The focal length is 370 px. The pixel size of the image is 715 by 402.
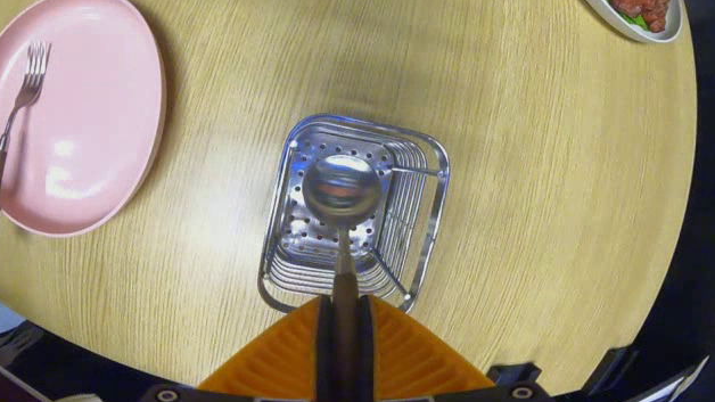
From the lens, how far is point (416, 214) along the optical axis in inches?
10.39

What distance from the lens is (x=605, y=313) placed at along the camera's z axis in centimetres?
30.9

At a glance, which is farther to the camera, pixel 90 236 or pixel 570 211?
pixel 570 211

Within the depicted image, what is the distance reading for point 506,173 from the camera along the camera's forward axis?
271mm

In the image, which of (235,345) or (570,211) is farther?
(570,211)

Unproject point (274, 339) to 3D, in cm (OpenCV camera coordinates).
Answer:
(-2.6, 5.3, 11.2)

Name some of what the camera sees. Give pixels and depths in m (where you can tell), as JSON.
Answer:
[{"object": "wire cutlery holder", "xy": [422, 163]}, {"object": "pink plate", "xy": [98, 100], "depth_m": 0.219}, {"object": "spoon", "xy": [343, 203]}]

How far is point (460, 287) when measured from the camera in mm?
278

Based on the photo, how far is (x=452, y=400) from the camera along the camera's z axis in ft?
0.244

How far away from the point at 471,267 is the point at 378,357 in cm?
19.3

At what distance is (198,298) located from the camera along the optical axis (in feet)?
0.836

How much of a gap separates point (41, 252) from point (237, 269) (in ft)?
0.599

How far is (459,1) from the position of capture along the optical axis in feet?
0.818

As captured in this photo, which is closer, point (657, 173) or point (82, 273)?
point (82, 273)

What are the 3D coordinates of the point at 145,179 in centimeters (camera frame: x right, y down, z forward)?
(-13.8, -1.2, 21.5)

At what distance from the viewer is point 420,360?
0.330 feet

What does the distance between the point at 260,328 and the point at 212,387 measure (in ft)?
0.627

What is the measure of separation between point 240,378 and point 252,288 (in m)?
0.176
